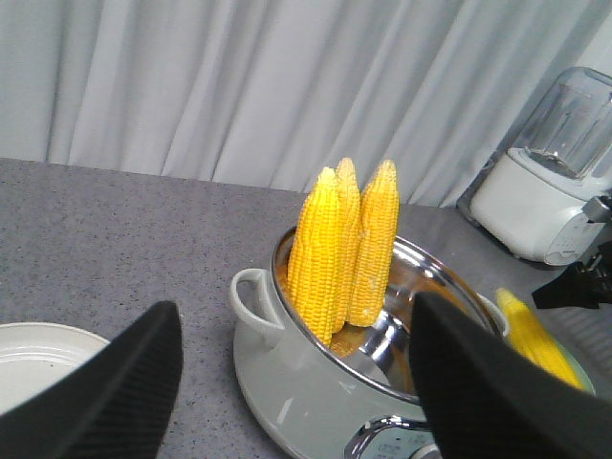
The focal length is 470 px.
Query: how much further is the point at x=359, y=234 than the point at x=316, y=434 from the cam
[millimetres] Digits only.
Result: 111
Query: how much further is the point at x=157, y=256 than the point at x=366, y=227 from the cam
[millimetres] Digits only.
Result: 97
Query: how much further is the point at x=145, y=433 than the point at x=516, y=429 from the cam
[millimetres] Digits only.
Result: 24
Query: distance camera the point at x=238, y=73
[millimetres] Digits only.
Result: 705
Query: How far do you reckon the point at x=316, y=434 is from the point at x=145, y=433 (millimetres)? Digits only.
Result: 319
